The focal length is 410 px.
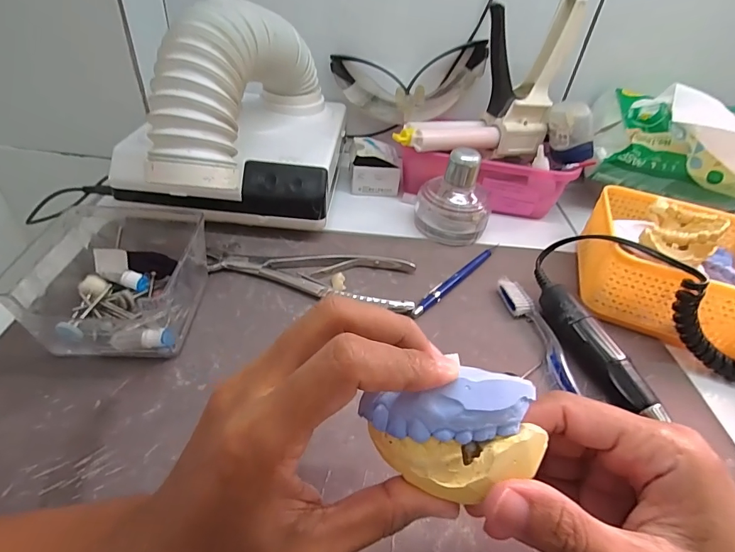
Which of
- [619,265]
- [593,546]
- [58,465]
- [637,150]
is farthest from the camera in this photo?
[637,150]

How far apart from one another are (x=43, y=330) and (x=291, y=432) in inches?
8.96

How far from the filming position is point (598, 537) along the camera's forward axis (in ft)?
0.439

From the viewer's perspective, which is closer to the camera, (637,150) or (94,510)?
(94,510)

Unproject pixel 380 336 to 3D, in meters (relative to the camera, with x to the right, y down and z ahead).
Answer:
(0.005, 0.023, 0.154)

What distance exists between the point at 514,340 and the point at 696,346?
13.1cm

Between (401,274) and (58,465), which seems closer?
(58,465)

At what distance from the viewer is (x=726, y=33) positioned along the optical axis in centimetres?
49.3

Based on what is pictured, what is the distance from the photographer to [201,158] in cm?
26.7

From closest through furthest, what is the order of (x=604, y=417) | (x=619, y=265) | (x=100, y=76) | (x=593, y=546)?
(x=593, y=546), (x=604, y=417), (x=619, y=265), (x=100, y=76)

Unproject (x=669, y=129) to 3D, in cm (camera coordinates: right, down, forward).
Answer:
(30.5, -14.8, 41.1)

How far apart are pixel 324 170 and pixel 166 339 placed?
0.630ft

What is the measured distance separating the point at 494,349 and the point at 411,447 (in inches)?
6.88

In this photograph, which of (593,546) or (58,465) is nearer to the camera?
(593,546)

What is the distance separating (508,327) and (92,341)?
0.300 metres

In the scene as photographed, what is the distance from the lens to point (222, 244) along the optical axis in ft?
1.210

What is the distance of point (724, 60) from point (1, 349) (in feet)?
2.572

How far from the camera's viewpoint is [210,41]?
0.272 metres

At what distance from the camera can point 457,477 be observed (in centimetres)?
14.9

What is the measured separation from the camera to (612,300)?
0.328 meters

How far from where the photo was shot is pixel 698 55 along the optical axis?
0.521 m

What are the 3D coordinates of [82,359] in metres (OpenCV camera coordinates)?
(-0.188, 0.055, 0.268)

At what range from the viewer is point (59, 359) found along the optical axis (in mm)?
264
